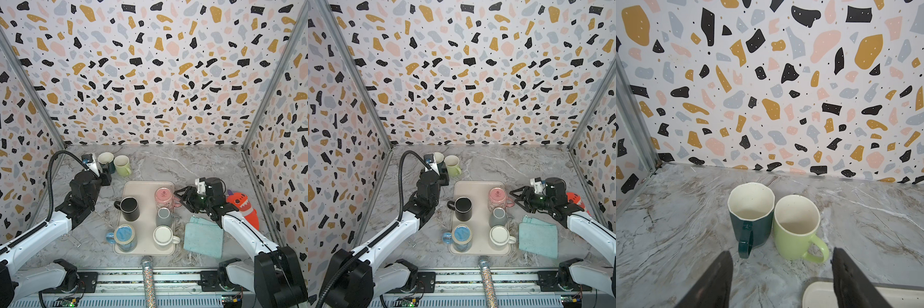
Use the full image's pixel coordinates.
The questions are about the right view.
how much farther the spot at <696, 146> is than the upright dark teal mug at <751, 212> (centimeters) = 18.6
how much farther the spot at <654, 144> is than the spot at <825, 33> (centimeters) = 18.4
how much farther the spot at <638, 103> is than the spot at <743, 60> (centimeters) = 7.6
est. distance the spot at <638, 103> to the upright dark teal mug at <751, 212> (centimeters) = 41.0
distance from camera to the spot at <735, 113> (centimeters) = 48.6
the spot at <880, 191> distance to camera (centimeters) = 49.6
the spot at <696, 146> → the spot at <743, 60> length (centimeters) = 27.8
the spot at <825, 33>–the spot at <735, 113> distance (centimeters) = 27.8
